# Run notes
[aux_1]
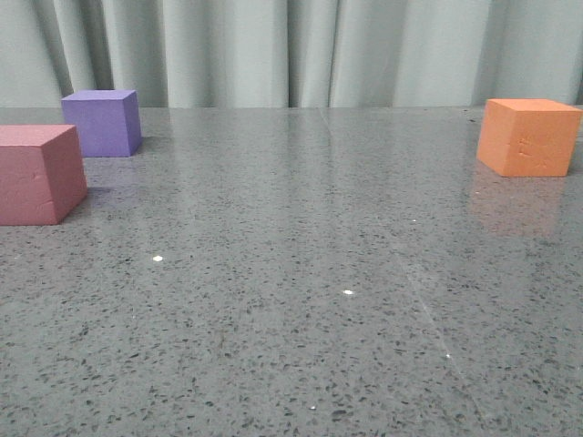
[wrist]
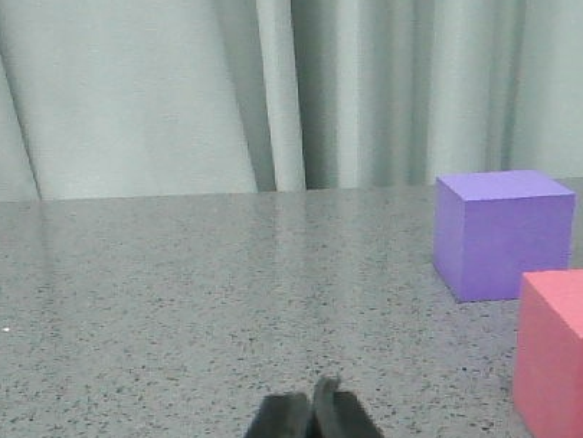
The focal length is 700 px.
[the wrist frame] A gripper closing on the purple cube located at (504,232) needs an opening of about 0.082 metres.
